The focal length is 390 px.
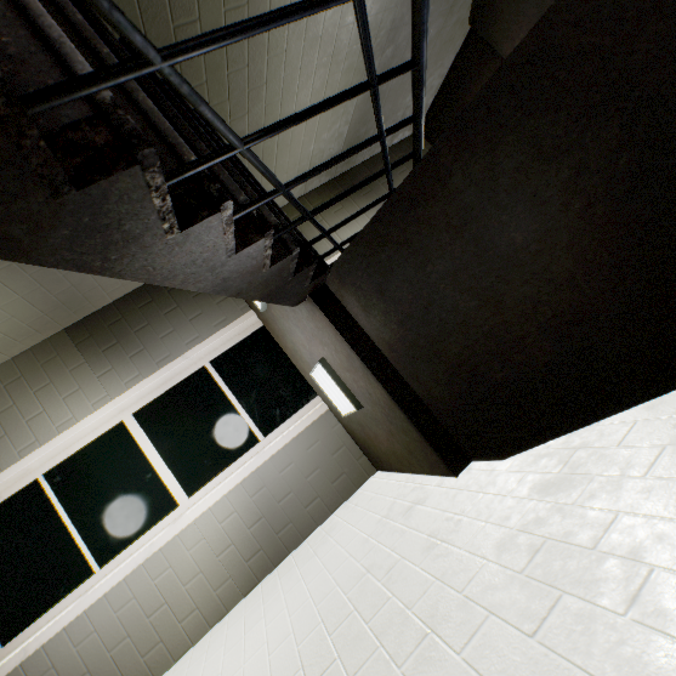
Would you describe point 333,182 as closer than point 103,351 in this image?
No

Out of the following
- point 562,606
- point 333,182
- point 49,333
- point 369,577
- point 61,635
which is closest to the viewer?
point 562,606

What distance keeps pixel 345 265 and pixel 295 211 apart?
2.60 m

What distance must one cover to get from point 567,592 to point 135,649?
11.4 feet

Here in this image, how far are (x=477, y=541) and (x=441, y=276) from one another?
4.10ft

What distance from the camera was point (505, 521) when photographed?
1.74 meters

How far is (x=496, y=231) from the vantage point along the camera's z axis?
1842 mm

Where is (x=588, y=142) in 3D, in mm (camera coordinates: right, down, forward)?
(990, -781, 1549)

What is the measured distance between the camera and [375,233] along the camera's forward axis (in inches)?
85.8

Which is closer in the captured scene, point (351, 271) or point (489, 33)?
point (351, 271)

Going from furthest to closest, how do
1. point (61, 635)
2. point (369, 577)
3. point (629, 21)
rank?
point (61, 635) > point (369, 577) > point (629, 21)

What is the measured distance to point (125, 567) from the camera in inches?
129

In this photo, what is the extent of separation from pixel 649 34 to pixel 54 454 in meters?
4.75

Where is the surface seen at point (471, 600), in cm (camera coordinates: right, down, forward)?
(48, 94, 147)

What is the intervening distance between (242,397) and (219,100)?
272 centimetres

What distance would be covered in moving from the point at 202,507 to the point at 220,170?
3086mm

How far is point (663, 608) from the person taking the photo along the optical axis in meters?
0.99

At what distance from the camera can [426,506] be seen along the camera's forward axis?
2.43m

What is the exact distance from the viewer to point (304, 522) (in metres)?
3.70

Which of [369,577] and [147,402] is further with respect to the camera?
[147,402]

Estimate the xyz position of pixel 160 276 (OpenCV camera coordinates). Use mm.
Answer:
(-558, -197, 1189)

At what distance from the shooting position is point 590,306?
5.75 feet

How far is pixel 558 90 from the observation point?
1.54m
